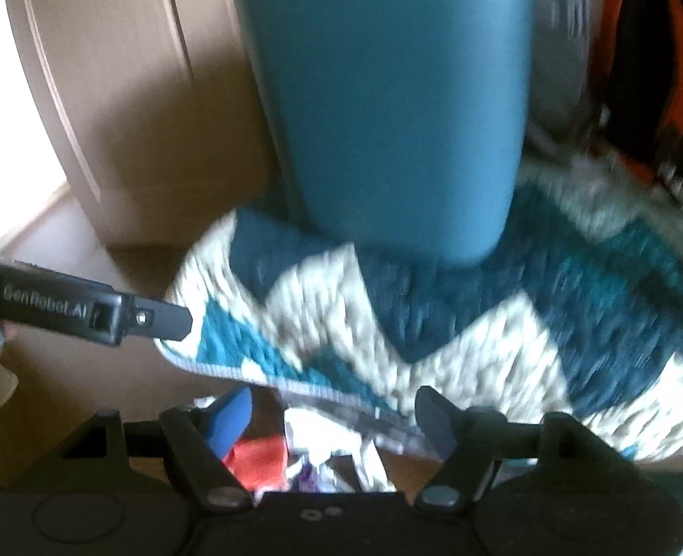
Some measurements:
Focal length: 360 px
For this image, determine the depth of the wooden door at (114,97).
Roughly 70.4 centimeters.
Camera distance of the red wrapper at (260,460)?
Somewhere near 48.4 centimeters.
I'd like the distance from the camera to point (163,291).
Roughly 89.1 centimeters from the viewpoint.
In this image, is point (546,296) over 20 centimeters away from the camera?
Yes
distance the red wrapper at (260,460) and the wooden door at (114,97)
About 90.0 centimeters, straight-line.
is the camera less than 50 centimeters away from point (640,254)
Yes
